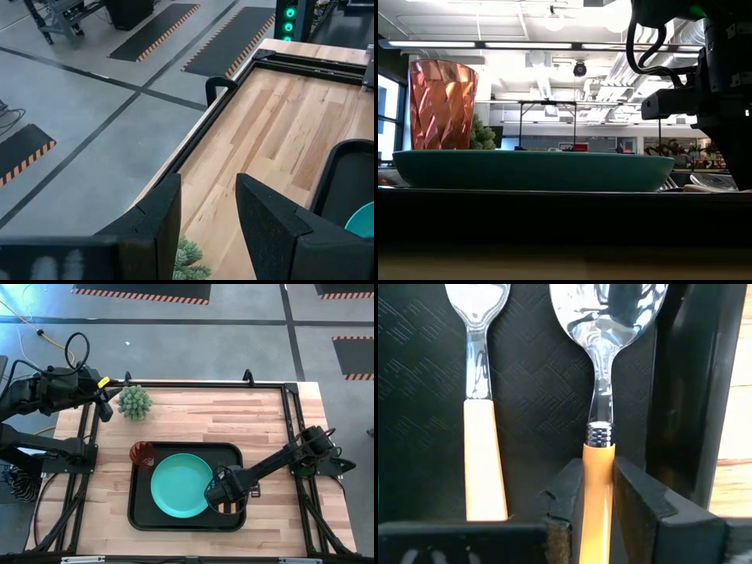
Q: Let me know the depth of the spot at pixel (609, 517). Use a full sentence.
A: The distance between the lens and the spot at pixel (609, 517) is 109 millimetres.
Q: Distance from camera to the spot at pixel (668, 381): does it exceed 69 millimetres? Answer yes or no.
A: yes
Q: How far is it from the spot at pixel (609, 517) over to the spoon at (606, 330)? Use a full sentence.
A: The segment joining the spot at pixel (609, 517) and the spoon at (606, 330) has a length of 77 millimetres.
